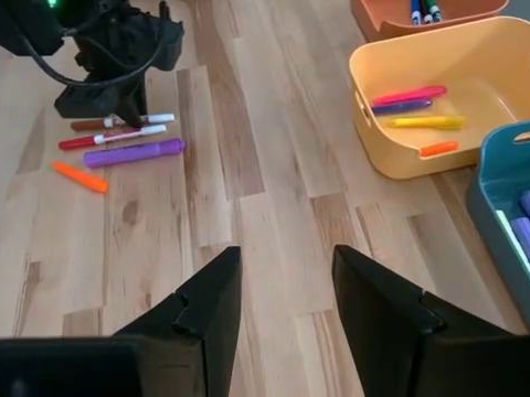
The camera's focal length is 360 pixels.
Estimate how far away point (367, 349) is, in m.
0.081
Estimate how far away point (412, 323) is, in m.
0.062
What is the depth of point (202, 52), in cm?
52.8
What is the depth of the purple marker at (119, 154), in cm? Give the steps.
True size ~ 12.2 cm
Edge pixels: (84, 160), (184, 144)
Size in pixels = sqrt((184 - 84)**2 + (160 - 144)**2) = 101 px
Distance from the camera = focal length * true size / size in pixels = 360 * 12.2 / 101 = 43.5 cm
